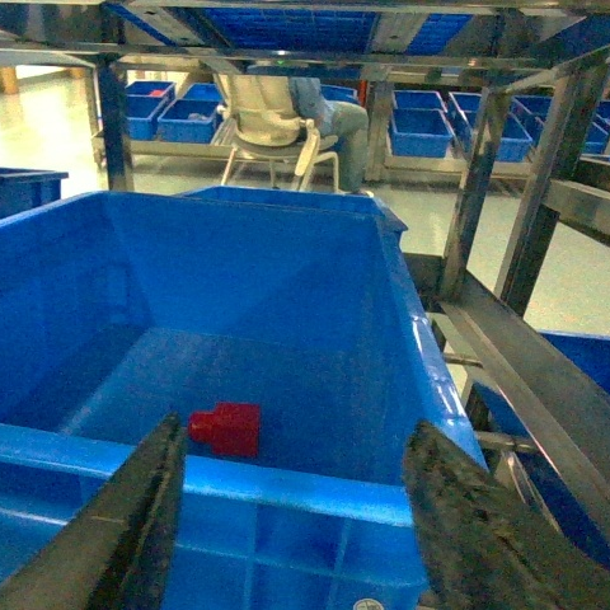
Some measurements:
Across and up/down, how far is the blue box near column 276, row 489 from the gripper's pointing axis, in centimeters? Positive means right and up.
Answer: [-0.1, -4.7]
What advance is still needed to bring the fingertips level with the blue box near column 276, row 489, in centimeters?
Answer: 2.6
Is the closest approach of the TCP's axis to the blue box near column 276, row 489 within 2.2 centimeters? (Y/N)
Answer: N
